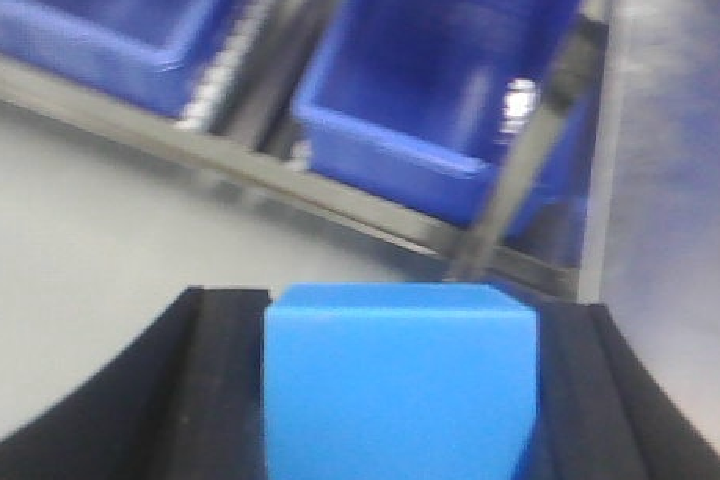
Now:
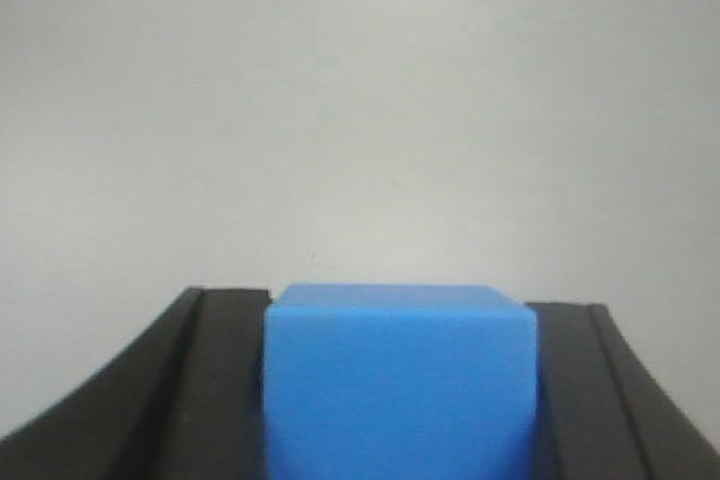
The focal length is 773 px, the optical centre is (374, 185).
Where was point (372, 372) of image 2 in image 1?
moved
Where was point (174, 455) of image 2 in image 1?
on the gripper
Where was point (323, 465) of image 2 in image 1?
moved
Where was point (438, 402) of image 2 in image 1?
moved
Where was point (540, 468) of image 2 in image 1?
on the gripper
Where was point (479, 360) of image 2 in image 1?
moved
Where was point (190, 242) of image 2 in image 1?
[62, 323]
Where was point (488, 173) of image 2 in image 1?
hidden
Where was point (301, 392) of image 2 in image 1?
moved
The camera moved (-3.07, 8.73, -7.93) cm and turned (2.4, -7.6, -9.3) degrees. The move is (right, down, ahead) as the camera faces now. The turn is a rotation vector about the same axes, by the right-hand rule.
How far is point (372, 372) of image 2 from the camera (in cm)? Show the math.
In image 1: it moved, so can't triangulate
Depth ≈ 9.3 cm
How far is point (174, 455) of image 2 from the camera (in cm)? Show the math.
In image 1: it moves with the camera, so can't triangulate
Depth ≈ 8.1 cm
